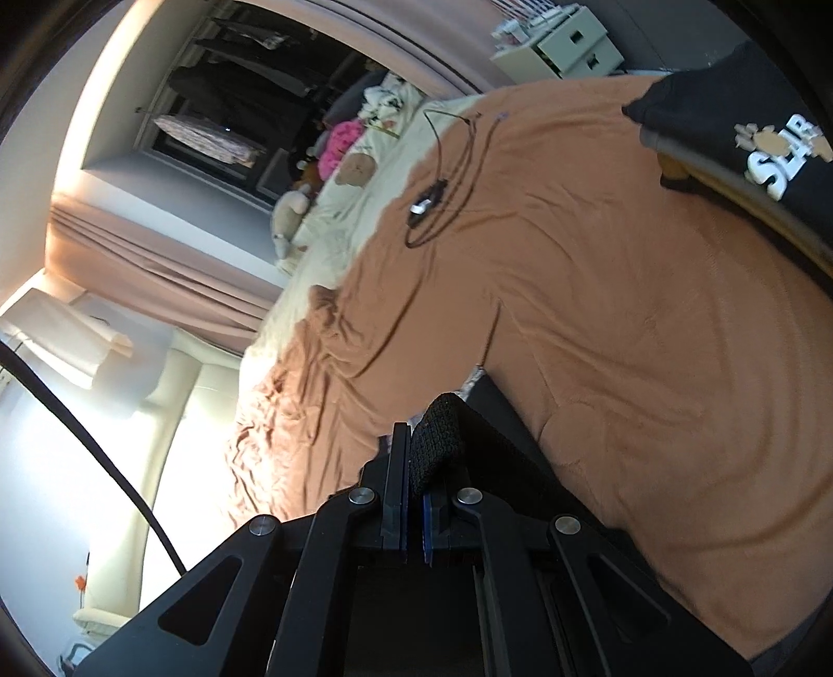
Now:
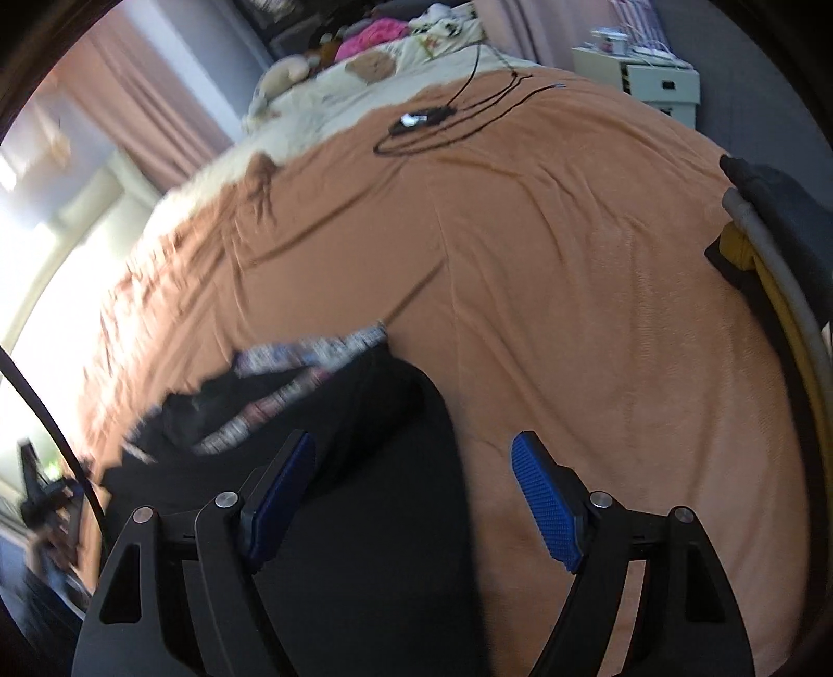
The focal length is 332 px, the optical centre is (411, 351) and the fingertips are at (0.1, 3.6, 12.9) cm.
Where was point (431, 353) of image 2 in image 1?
[518, 367]
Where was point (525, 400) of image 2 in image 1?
[587, 362]
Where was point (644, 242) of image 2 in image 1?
[617, 209]
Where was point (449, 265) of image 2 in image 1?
[504, 304]
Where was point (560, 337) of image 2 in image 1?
[595, 309]
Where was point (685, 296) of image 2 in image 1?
[659, 229]
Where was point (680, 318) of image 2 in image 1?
[661, 248]
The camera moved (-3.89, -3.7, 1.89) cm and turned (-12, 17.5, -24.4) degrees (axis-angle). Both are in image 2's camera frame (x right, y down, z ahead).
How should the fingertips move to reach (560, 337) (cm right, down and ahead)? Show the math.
Same point in image 1: (595, 309)
Lens distortion: too large to triangulate
Depth by eye ≈ 22.9 cm
Right of the camera ≈ 11.1 cm
Down from the camera ≈ -1.0 cm
Offset = (right, down, depth) - fingertips = (11.1, -1.0, 22.9) - (0.1, 3.6, 12.9) = (11.0, -4.6, 10.0) cm
Between the fingers? no
